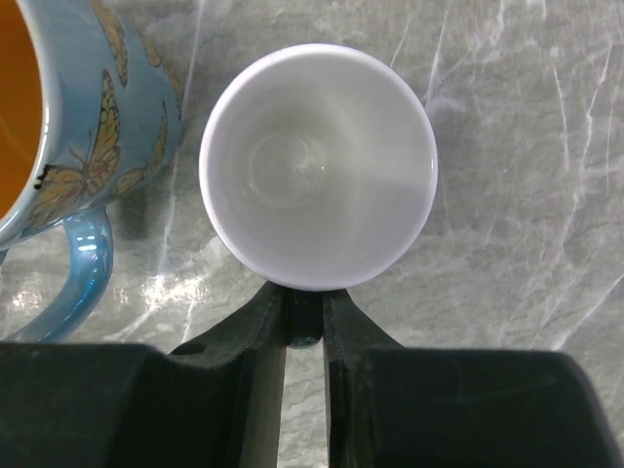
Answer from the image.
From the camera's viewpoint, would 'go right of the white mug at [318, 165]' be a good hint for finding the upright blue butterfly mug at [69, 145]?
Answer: No.
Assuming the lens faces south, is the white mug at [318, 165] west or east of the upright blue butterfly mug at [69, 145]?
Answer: West.
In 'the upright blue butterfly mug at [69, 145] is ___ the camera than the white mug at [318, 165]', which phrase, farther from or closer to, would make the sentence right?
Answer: Closer to.
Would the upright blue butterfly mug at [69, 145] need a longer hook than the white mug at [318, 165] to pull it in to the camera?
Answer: No.
